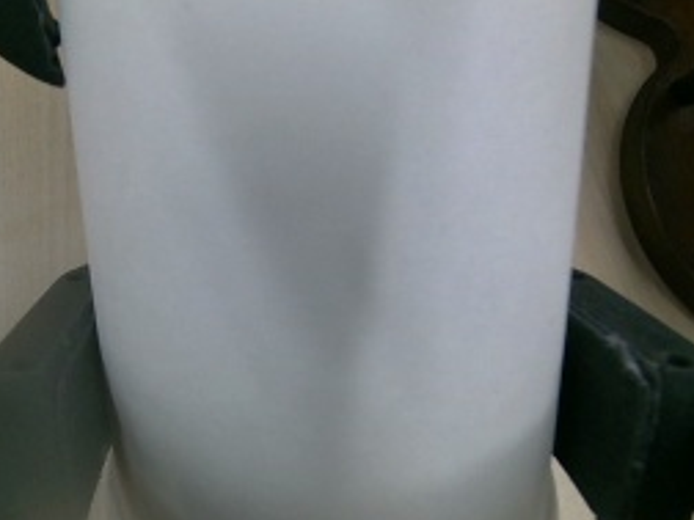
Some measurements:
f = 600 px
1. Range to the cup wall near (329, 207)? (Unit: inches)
1.8 inches
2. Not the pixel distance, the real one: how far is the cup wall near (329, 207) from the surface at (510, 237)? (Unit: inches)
0.6 inches
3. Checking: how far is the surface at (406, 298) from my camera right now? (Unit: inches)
1.9 inches
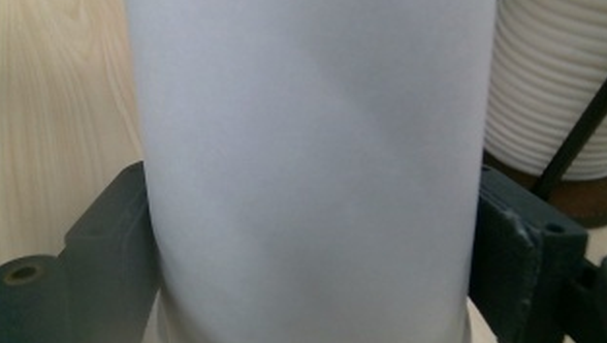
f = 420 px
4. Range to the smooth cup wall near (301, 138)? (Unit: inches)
2.0 inches
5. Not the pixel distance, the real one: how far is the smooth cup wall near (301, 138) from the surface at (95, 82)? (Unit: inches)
10.9 inches
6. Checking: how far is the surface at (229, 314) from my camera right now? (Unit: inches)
2.5 inches
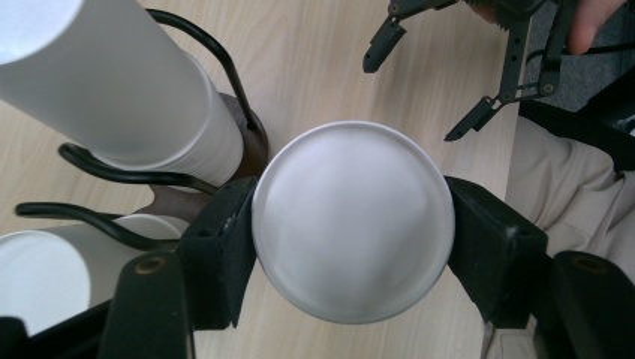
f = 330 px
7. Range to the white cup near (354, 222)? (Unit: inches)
3.4 inches
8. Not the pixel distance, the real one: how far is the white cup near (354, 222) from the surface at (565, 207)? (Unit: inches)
15.6 inches
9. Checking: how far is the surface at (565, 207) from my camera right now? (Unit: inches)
14.6 inches
